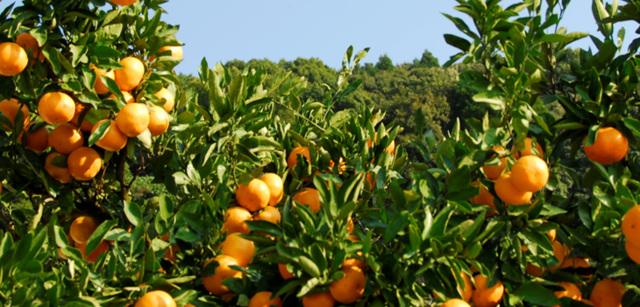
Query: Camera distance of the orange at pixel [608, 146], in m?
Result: Approx. 1.329 m
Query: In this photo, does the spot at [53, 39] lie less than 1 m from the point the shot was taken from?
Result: No
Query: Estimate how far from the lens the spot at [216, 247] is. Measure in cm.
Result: Approx. 142.8 cm
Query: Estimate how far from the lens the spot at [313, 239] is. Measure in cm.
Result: Approx. 123.3 cm
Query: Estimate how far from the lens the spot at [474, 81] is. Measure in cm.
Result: Approx. 137.2 cm
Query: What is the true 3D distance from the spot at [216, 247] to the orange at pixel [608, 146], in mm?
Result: Approx. 662 mm
